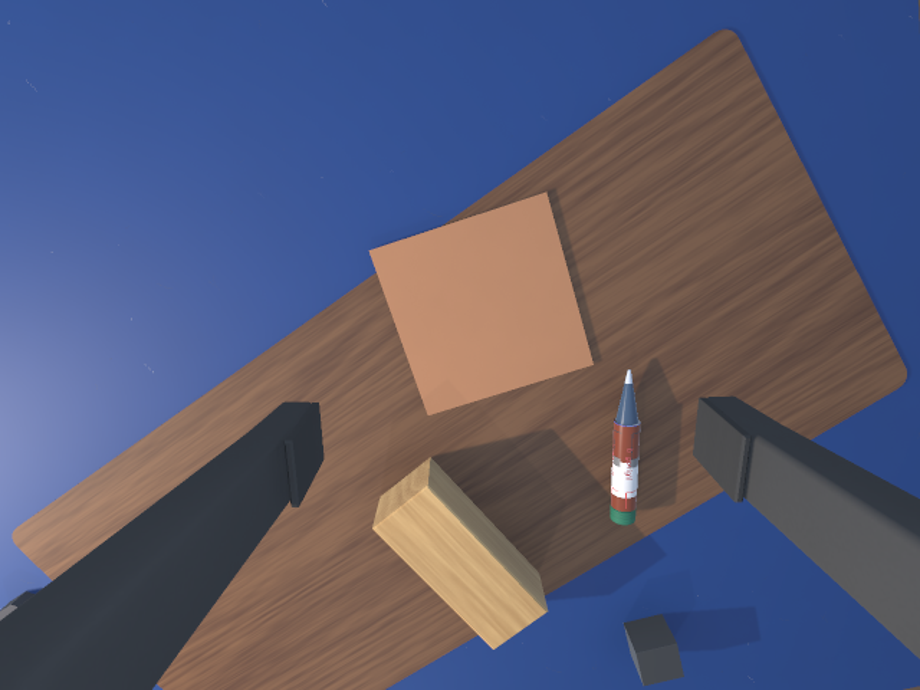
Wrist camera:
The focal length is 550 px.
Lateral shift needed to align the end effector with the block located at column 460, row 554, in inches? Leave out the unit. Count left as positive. 0.5
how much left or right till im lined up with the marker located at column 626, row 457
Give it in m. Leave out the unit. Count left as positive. -0.091
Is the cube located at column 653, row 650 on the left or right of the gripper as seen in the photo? right
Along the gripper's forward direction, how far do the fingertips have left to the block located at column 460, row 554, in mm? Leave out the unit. 162
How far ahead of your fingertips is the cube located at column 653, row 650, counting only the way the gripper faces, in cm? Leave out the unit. 17.4
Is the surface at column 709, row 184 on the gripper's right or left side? right
